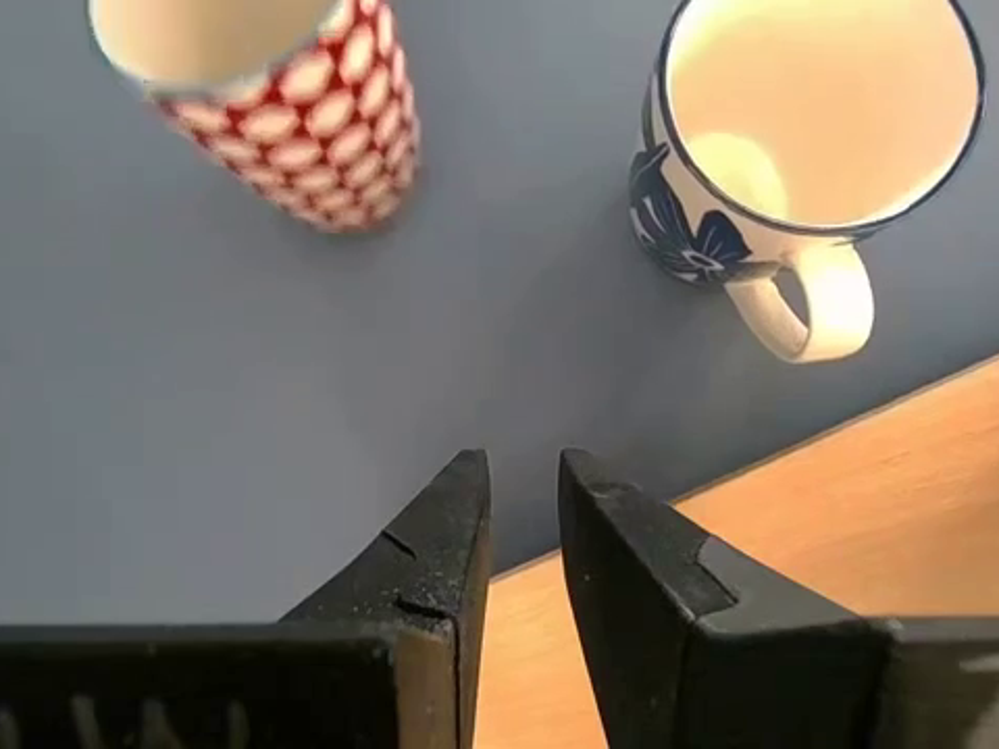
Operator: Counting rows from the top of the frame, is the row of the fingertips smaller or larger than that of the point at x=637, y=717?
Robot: Smaller.
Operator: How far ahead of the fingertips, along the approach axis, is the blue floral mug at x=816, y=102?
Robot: 6 in.
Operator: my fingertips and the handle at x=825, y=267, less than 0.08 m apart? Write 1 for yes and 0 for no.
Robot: 0
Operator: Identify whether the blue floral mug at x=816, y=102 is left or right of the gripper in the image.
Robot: Right.
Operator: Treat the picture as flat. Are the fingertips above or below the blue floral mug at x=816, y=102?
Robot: Below.
